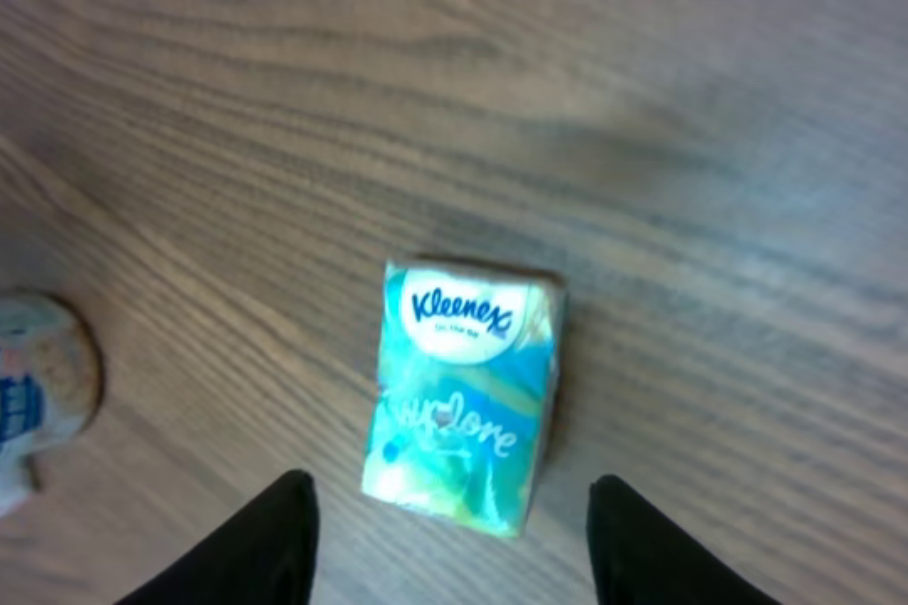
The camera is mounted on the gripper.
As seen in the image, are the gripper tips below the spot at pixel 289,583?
No.
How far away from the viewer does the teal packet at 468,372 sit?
14.5 centimetres.
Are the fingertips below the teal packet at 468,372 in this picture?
Yes.
